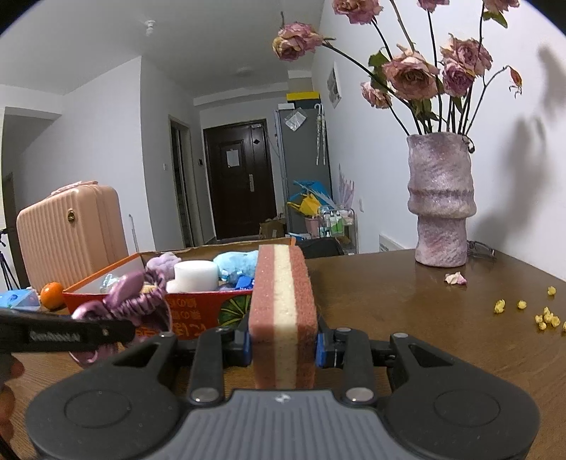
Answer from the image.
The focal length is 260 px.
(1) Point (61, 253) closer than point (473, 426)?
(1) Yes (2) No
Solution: 2
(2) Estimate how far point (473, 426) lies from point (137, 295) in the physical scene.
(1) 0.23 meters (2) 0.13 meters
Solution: 1
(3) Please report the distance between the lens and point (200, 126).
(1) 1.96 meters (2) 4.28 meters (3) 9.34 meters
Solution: 2
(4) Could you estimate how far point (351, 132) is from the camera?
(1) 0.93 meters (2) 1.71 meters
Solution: 2
